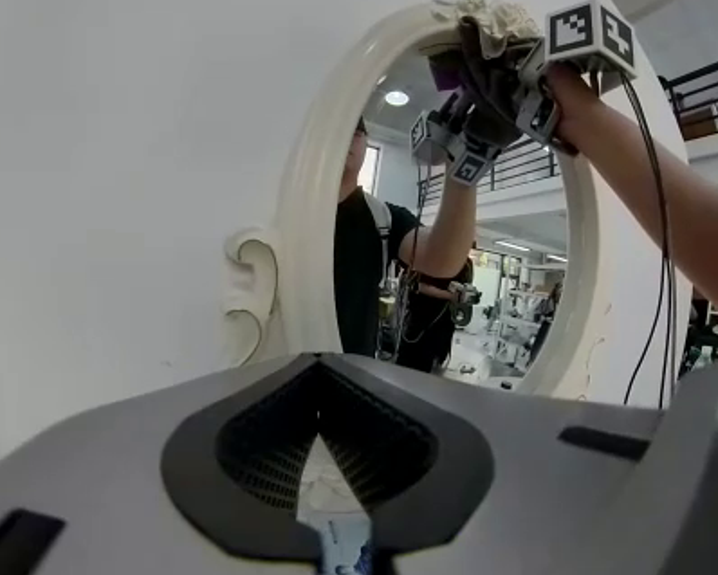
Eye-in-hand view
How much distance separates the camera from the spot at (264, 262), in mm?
The z-distance from the camera to the spot at (264, 262) is 222 mm.

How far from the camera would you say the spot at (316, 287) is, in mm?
Looking through the camera, the spot at (316, 287) is about 236 mm away.

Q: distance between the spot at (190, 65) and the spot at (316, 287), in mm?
Straight-line distance, the spot at (190, 65) to the spot at (316, 287): 255 mm.

